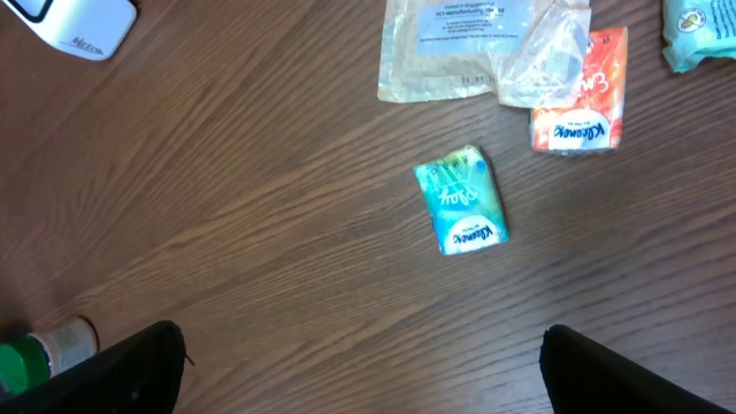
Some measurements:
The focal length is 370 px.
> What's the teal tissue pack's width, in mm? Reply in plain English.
I'd estimate 50 mm.
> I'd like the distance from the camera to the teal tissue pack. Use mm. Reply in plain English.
About 268 mm from the camera.
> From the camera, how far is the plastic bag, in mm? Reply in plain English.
251 mm, roughly.
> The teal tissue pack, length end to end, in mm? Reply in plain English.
close to 72 mm
